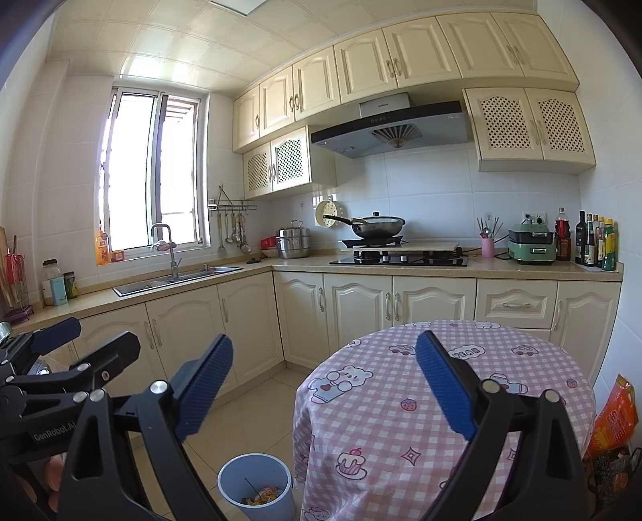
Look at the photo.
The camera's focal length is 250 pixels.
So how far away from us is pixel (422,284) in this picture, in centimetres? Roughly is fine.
Estimated at 106 centimetres.

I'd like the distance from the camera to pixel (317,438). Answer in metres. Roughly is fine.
That's 0.30 metres.

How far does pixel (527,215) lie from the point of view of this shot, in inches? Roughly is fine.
About 44 inches.

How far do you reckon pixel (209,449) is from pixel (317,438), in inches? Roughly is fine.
About 41 inches.

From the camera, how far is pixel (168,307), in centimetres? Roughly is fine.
Close to 101 centimetres.

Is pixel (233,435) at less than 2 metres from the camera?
Yes.

